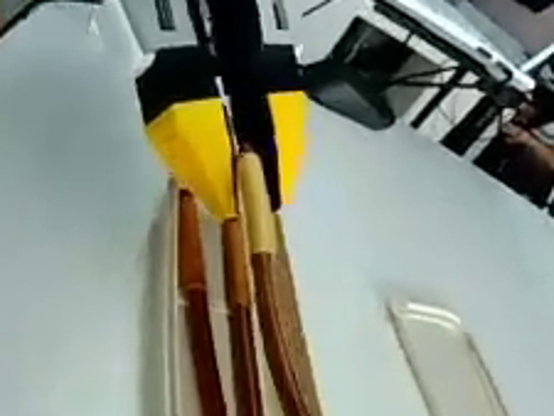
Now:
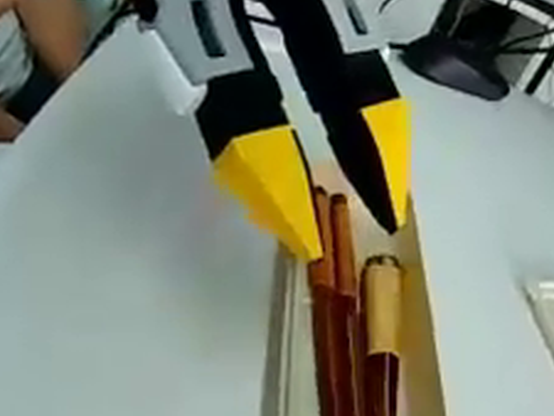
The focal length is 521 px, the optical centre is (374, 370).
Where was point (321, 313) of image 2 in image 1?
[197, 315]
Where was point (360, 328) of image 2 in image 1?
moved
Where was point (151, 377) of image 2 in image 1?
[22, 366]
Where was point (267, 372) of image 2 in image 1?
[135, 370]
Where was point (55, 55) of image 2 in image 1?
out of view
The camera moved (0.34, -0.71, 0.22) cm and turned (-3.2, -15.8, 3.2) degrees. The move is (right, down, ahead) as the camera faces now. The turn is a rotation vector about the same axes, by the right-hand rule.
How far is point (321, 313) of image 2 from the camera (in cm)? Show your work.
Match in image 1: (197, 315)
Lens distortion: too large to triangulate
Depth by eye ≈ 19.3 cm
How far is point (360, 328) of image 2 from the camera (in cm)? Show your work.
Match in image 1: it moved, so can't triangulate
Depth by eye ≈ 19.1 cm
